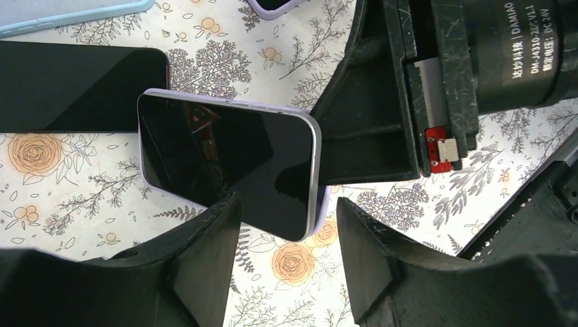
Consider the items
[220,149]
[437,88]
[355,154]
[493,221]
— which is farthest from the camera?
[493,221]

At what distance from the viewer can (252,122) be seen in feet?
0.507

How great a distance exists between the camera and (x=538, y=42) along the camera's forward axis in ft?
0.363

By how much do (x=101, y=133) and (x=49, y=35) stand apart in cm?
9.0

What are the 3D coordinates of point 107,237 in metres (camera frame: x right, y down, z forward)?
(-0.155, 0.060, 0.246)

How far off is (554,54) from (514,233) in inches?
10.02

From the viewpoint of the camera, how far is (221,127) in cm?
16.6

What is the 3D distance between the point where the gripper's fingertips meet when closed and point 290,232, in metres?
0.019

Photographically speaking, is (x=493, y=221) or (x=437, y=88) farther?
(x=493, y=221)

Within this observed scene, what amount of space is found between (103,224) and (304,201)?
0.194 meters

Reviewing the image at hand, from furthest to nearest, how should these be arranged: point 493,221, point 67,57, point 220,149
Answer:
point 493,221
point 67,57
point 220,149

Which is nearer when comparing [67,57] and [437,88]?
[437,88]

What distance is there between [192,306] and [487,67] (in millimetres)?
137

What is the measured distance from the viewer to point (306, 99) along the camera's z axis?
0.270 m

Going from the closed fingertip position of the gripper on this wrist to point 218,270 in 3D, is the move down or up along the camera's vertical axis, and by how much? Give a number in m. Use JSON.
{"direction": "down", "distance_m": 0.020}

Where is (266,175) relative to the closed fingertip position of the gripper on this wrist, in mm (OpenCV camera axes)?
(-10, -14, 8)

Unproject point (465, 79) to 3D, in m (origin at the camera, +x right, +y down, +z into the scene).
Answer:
(0.068, -0.034, 0.112)

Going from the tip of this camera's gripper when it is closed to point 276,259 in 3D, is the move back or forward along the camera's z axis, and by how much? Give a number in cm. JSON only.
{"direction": "forward", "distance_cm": 11.8}

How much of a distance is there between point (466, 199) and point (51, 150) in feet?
1.253

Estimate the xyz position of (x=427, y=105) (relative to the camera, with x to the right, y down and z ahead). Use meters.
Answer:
(0.058, -0.026, 0.124)

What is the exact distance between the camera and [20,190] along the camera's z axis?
236 millimetres

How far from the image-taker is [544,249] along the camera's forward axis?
304 mm

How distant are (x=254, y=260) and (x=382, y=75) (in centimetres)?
19.5

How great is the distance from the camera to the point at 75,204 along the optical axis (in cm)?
24.2

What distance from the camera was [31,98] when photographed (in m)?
0.230

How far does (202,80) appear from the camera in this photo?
257 mm

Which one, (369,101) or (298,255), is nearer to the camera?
(369,101)
